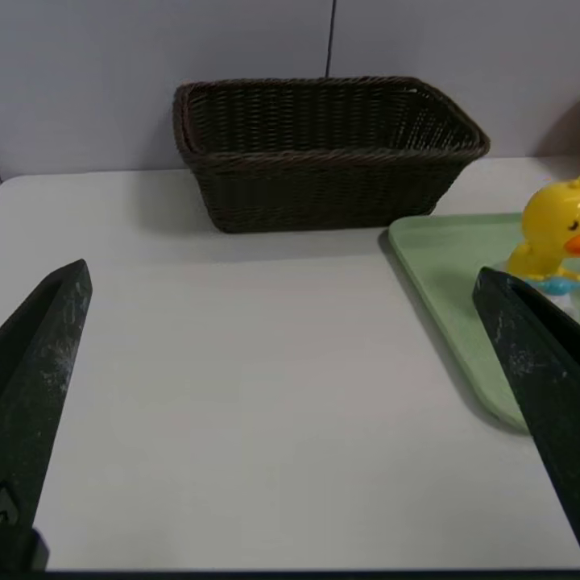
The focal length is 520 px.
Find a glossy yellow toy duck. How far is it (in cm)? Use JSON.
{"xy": [561, 218], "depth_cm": 36.1}
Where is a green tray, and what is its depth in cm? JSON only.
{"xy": [447, 244], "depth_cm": 52.0}
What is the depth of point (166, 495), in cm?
31.5
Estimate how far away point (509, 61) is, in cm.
61.8
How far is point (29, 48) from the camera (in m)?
0.56
